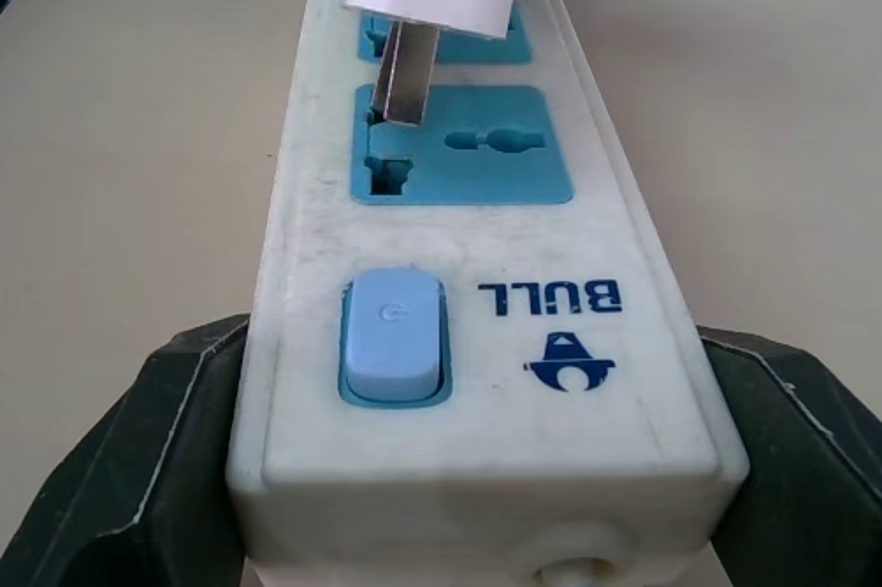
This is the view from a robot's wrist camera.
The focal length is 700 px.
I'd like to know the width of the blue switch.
1.1 cm.
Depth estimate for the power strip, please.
7.7 cm.
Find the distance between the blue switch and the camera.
7.9 cm.
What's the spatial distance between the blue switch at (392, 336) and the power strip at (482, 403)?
1.3 cm.
